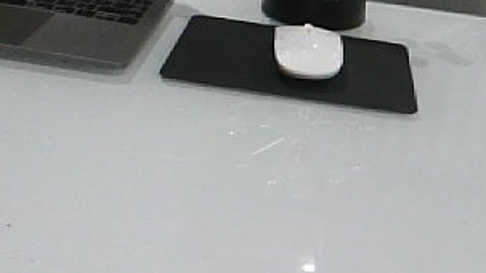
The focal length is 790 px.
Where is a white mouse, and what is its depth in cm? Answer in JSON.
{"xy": [307, 50], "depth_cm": 65.6}
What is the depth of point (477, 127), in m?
0.62
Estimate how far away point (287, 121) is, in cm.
58.5
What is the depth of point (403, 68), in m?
0.71
